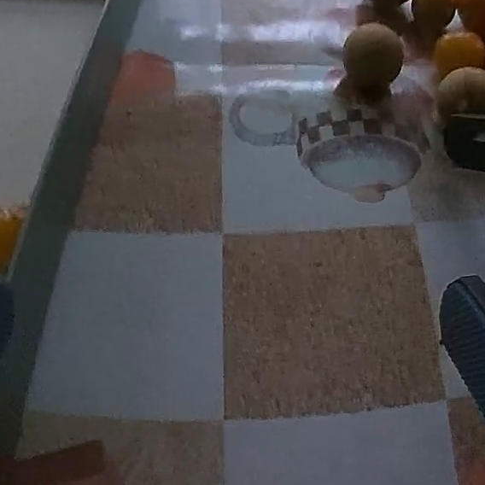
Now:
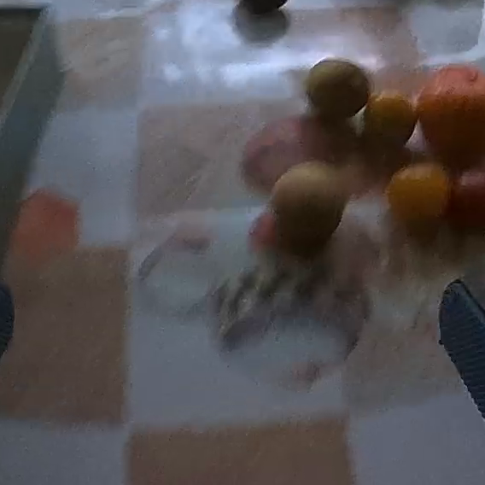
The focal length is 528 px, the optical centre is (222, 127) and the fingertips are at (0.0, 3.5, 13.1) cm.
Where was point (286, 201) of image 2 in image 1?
[355, 51]
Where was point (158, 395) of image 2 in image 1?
[248, 205]
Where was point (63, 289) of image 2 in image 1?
[160, 126]
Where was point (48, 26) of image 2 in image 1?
out of view
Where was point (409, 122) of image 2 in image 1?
[449, 11]
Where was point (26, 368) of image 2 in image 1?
[127, 188]
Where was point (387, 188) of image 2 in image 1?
[434, 54]
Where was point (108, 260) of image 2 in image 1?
[200, 102]
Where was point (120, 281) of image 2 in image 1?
[212, 117]
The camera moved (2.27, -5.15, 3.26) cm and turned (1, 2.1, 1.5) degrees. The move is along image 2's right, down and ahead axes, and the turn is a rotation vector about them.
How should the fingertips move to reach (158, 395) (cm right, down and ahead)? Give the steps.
Match in image 1: (248, 205)
Lens distortion: too large to triangulate
Depth: about 14.3 cm
Right of the camera: about -1.9 cm
Down from the camera: about 8.0 cm
From the fingertips = (right, down, depth) - fingertips = (-1.9, 8.0, 14.3) - (0.0, 3.5, 13.1) = (-1.9, 4.5, 1.2) cm
If I closed now, would that point be between the fingertips? no
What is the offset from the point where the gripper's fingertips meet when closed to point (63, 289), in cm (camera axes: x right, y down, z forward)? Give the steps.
Match in image 1: (160, 126)
Lens distortion: too large to triangulate
Depth: about 16.5 cm
Right of the camera: about -5.3 cm
Down from the camera: about 5.4 cm
From the fingertips = (right, down, depth) - fingertips = (-5.3, 5.4, 16.5) - (0.0, 3.5, 13.1) = (-5.3, 1.9, 3.4) cm
If I closed now, would that point be between the fingertips? no
